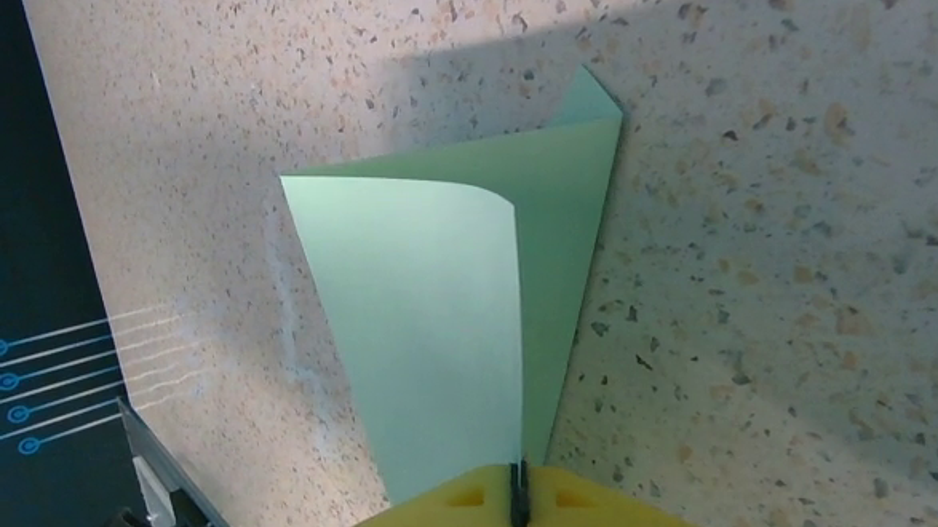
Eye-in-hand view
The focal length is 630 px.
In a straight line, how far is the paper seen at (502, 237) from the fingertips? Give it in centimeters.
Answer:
Looks like 4.5 centimeters.
